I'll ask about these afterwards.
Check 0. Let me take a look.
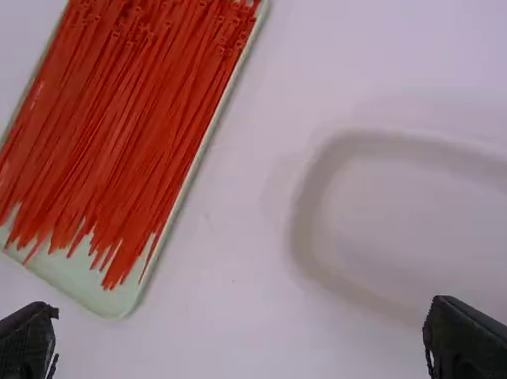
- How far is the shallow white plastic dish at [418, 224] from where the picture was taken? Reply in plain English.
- 12.4 in from the camera.
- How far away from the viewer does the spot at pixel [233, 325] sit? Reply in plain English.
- Looks like 13.6 in.
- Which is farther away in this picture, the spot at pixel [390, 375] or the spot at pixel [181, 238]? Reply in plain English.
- The more distant is the spot at pixel [181, 238].
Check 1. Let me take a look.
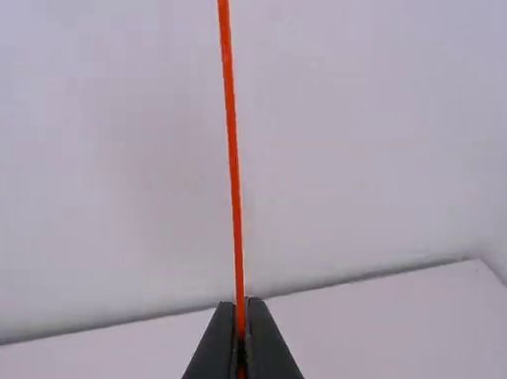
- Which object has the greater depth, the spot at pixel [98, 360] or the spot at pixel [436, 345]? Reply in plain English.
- It would be the spot at pixel [436, 345].
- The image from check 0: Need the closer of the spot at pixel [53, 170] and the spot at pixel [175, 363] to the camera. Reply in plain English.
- Going with the spot at pixel [175, 363].
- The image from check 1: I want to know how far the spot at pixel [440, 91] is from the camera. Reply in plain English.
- It's about 17.1 in away.
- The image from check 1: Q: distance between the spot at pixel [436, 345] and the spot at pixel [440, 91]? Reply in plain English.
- About 14.3 in.
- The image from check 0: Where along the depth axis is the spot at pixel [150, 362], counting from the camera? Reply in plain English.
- The depth is 14.3 in.
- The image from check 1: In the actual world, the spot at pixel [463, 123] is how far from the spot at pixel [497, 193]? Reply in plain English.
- Best guess: 8.0 in.
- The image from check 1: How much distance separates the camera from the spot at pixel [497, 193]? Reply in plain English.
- 24.4 in.
